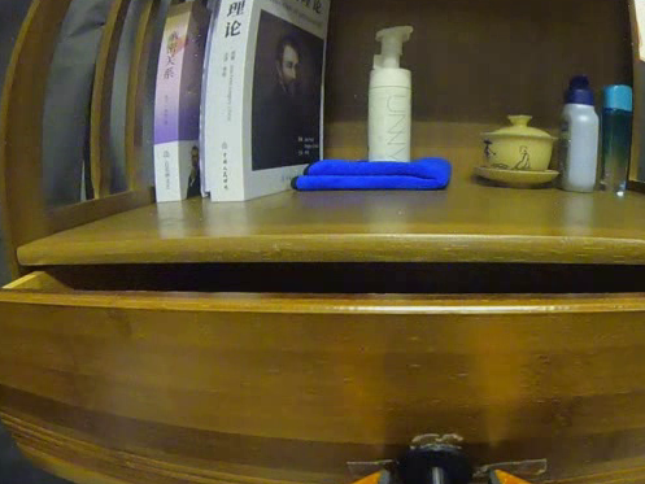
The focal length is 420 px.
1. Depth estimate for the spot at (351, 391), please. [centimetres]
About 12.9 centimetres
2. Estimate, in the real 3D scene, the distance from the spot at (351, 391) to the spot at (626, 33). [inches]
About 23.8 inches
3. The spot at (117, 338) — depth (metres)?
About 0.145 metres
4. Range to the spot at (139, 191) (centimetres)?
About 38.2 centimetres
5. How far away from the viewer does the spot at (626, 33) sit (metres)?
About 0.398 metres
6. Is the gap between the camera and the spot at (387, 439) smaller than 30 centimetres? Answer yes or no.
Yes
